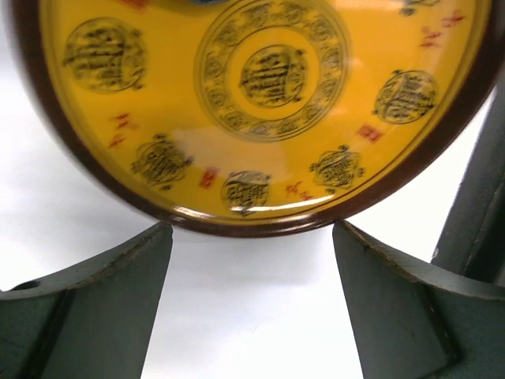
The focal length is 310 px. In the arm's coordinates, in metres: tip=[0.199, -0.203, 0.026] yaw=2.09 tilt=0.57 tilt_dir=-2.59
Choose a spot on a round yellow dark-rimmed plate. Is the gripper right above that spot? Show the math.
Round yellow dark-rimmed plate: at (235, 118)
Spot straight below the gripper: (254, 219)
Gap right in the picture ~ -0.007 m
Gap up in the picture ~ 0.049 m
Picture right, in the arm's axes = (cos(yaw), sin(yaw)) = (cos(2.09), sin(2.09)) = (-0.496, 0.868)
Picture up, in the arm's axes = (-sin(yaw), cos(yaw)) = (-0.868, -0.496)
Move = gap right * picture right + gap up * picture up = -0.007 * (-0.496, 0.868) + 0.049 * (-0.868, -0.496) = (-0.039, -0.030) m
Goal = tip + move = (0.199, -0.203) + (-0.039, -0.030) = (0.160, -0.233) m
Distance to move = sqrt((-0.039)**2 + (-0.030)**2) = 0.049 m
Lined up (within 0.02 m)? 0.049 >= 0.02, so no
